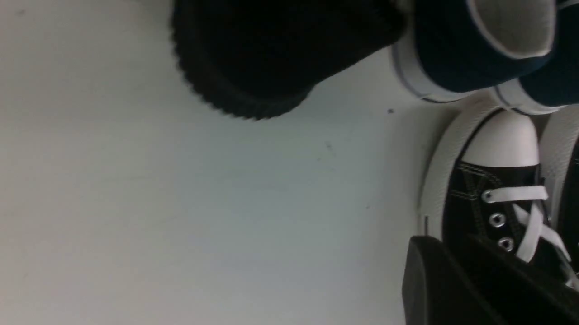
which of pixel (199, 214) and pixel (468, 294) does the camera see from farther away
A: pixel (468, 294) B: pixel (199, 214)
B
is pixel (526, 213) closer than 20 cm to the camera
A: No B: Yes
A
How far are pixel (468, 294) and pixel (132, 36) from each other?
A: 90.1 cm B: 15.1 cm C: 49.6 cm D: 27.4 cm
D
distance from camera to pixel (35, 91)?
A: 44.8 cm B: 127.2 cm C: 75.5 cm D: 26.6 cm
D
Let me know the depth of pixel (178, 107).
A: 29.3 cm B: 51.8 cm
A
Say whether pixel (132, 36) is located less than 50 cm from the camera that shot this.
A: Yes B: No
A
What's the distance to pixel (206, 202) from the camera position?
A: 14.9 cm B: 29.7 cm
B
